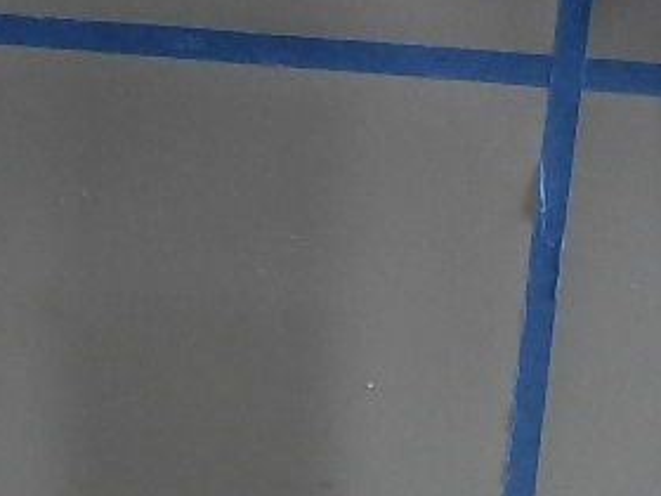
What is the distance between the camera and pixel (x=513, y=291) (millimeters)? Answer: about 341 millimeters
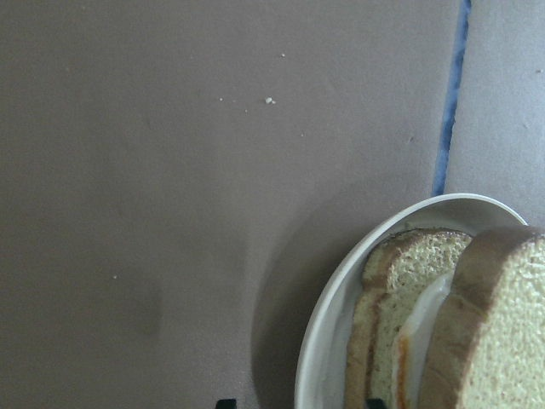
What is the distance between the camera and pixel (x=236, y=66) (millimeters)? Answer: about 189 millimeters
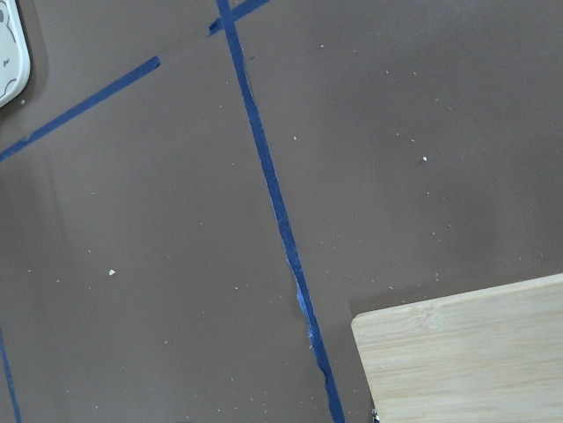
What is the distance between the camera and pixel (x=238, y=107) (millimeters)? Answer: about 315 millimeters
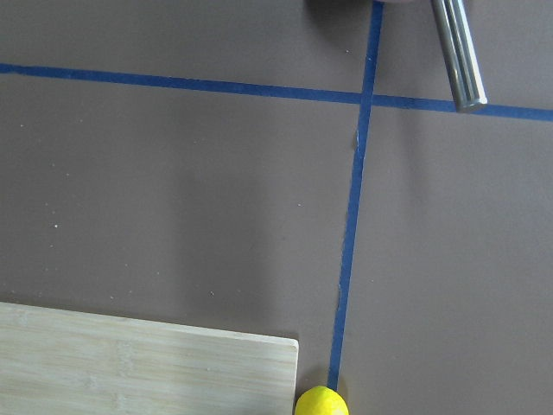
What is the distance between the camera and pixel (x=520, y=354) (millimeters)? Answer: about 376 millimeters
